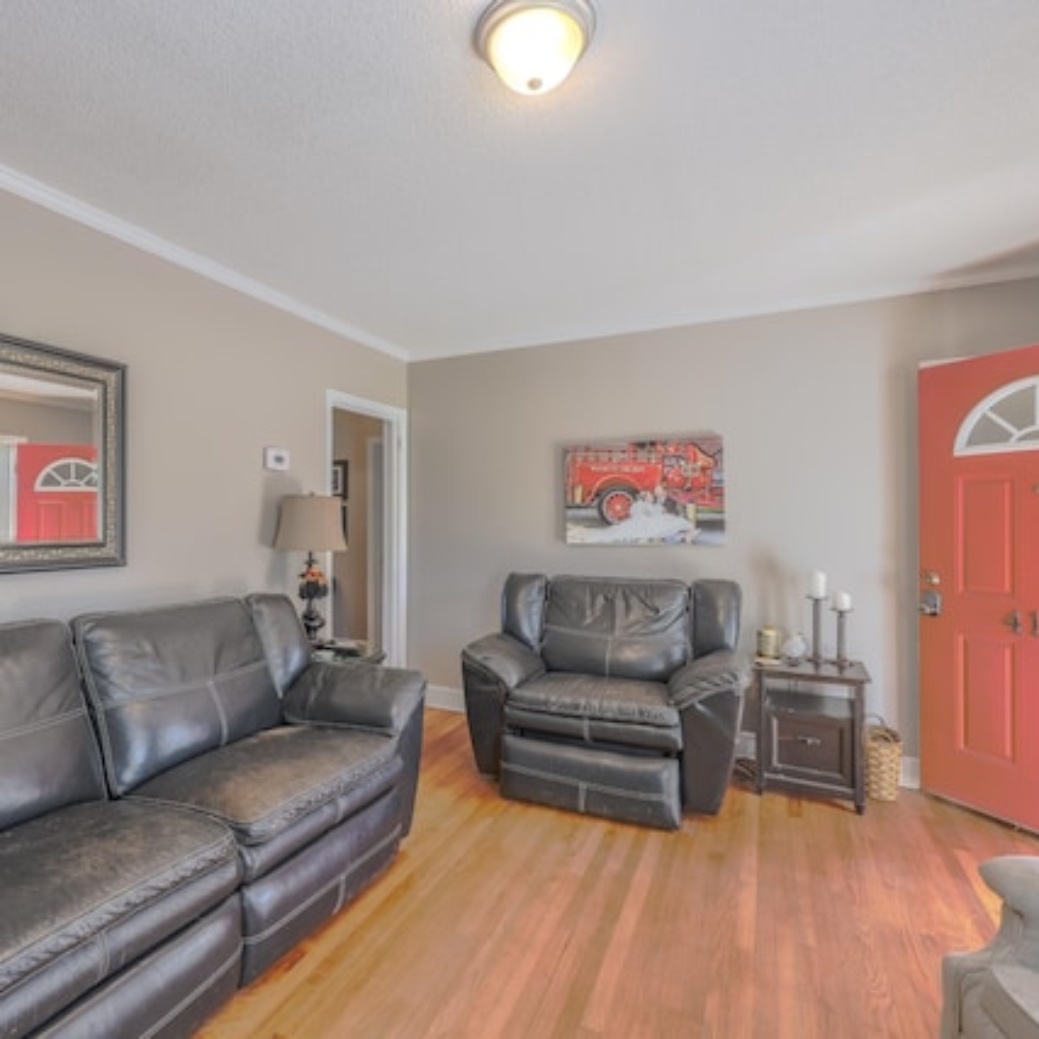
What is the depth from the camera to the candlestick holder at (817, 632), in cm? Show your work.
Opposite edges: (818, 587), (818, 665)
True size across the line of sight ≈ 39.2 cm
Size in pixels = 665 - 587 = 78 px
Focal length ≈ 620 px
Depth = focal length × true size / size in pixels = 620 × 39.2 / 78 = 311.6 cm
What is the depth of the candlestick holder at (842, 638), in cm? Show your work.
Opposite edges: (842, 607), (840, 667)
True size across the line of sight ≈ 29.2 cm
Size in pixels = √((842 - 840)² + (667 - 607)²) = 60 px
Depth = focal length × true size / size in pixels = 620 × 29.2 / 60 = 301.7 cm
